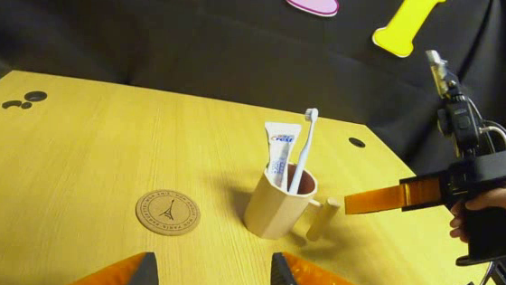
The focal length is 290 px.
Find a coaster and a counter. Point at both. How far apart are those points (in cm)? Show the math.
Coaster: at (166, 212), depth ≈ 38.0 cm
Counter: at (23, 177), depth ≈ 35.0 cm
Offset in the image plane ≈ 22.1 cm
Depth offset = 38.0 − 35.0 = 3.0 cm
Total distance = √(offset in the image plane² + depth offset²) = √(22.1² + 3.0²) = 22.3 cm
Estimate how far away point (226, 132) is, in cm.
63.0
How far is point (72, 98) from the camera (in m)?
0.588
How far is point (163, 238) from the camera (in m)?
0.340
